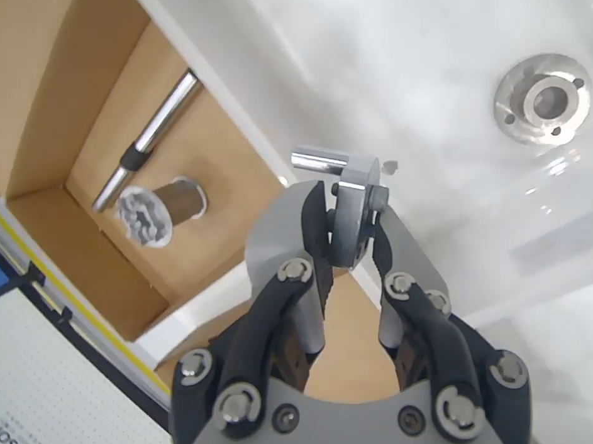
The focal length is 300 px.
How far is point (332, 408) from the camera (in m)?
0.06
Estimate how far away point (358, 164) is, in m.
0.12
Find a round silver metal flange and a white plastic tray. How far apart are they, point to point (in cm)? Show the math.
Round silver metal flange: pixel (541, 104), depth ≈ 18.8 cm
White plastic tray: pixel (365, 16), depth ≈ 19.8 cm
Offset across the image ≈ 12.8 cm
Depth offset = 19.8 − 18.8 = 1.0 cm
Total distance = √(offset across the image² + depth offset²) = √(12.8² + 1.0²) = 12.8 cm
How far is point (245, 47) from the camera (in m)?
0.19
